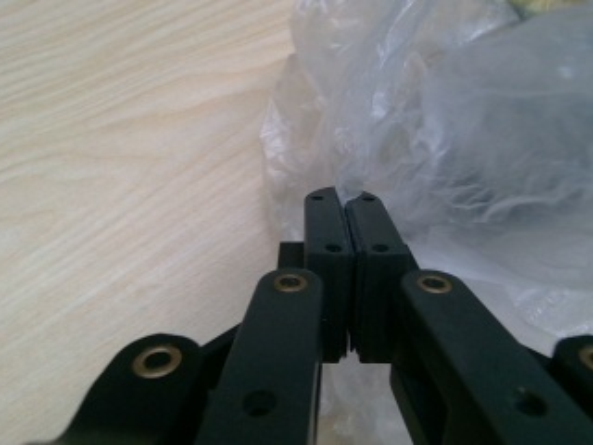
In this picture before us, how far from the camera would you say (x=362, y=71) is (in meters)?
0.154

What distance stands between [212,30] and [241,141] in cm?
6.7

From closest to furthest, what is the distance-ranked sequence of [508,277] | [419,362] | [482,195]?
[419,362]
[508,277]
[482,195]

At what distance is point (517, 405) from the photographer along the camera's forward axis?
0.050 metres

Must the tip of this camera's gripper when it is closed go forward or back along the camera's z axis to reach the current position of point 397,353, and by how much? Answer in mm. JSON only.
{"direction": "back", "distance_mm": 32}

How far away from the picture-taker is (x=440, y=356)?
60 mm

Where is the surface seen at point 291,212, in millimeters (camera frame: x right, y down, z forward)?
(-1, -4, 142)

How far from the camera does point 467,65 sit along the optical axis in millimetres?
173

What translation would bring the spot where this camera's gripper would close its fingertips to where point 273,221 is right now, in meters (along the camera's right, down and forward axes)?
(-0.022, -0.002, 0.032)

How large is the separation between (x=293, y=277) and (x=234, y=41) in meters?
0.145

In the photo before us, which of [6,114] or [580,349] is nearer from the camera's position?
[580,349]

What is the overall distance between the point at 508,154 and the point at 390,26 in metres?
0.071

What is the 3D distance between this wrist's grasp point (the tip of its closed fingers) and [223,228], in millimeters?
51

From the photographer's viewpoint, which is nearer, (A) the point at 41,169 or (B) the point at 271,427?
(B) the point at 271,427

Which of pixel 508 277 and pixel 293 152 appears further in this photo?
pixel 293 152

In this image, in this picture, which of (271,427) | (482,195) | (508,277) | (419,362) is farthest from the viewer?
(482,195)

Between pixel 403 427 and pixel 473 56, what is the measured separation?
0.155 metres

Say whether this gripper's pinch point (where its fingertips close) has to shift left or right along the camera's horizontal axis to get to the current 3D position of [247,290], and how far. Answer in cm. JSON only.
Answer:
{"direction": "left", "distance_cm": 3.0}

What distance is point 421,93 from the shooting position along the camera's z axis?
0.165 metres

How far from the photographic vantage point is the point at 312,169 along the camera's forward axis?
0.148 metres

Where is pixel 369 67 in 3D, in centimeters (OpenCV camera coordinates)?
(2.9, -6.0, 15.5)

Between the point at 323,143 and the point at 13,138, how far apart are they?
11.6cm

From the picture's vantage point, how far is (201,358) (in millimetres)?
62

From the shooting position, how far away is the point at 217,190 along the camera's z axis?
150 mm

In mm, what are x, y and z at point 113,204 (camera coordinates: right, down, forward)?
(-64, -6, 144)

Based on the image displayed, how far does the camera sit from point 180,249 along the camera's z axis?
0.138 m
